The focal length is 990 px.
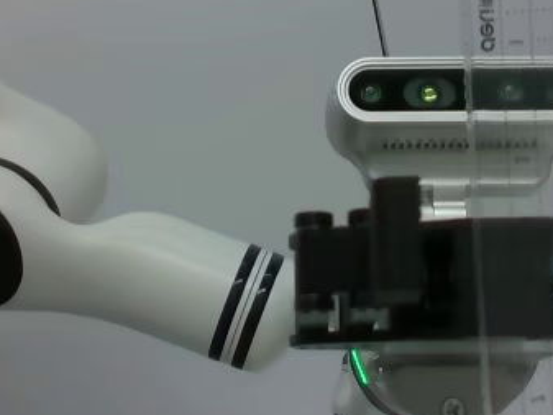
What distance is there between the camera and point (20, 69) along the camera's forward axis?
80.6cm

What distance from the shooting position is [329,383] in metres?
0.821

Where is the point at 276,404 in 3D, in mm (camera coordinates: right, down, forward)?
(0, 160, 824)

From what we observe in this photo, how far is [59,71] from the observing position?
805 mm

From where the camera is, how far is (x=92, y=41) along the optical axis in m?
0.802

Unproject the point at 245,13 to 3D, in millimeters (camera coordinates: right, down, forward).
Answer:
(-25, -156, 795)

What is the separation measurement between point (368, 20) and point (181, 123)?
0.173 m

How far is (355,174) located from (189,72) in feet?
0.516

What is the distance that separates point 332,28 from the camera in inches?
31.22

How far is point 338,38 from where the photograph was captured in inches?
31.23

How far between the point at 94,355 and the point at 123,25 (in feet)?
0.879

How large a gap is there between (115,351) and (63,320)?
49 millimetres

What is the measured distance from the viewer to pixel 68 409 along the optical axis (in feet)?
2.718

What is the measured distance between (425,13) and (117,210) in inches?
11.65

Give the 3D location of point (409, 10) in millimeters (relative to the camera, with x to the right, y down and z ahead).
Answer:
(107, -159, 789)

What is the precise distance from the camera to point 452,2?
2.586 ft

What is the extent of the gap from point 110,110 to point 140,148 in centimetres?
3.8

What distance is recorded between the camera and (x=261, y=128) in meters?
0.803
